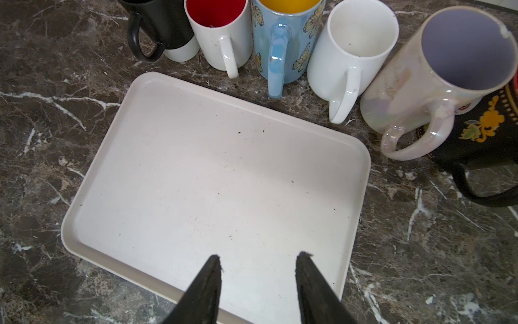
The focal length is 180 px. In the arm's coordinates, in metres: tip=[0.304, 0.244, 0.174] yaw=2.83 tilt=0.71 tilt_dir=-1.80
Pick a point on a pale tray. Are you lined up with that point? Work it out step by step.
Pale tray: at (196, 173)
Spot straight below the gripper: (264, 228)
Error right in the image ~ -0.100 m
Error up in the image ~ 0.073 m
Image right, in the arm's axes = (cos(yaw), sin(yaw)) = (cos(2.83), sin(2.83)) = (-0.952, 0.307)
Image up, in the arm's axes = (-sin(yaw), cos(yaw)) = (-0.307, -0.952)
Move = error right * image right + error up * image up = -0.100 * (-0.952, 0.307) + 0.073 * (-0.307, -0.952) = (0.073, -0.100) m
Goal = tip + move = (0.304, 0.244) + (0.073, -0.100) = (0.377, 0.144) m
Distance to move = sqrt(0.073**2 + (-0.100)**2) = 0.124 m
Lined up (within 0.02 m)? 0.124 >= 0.02, so no
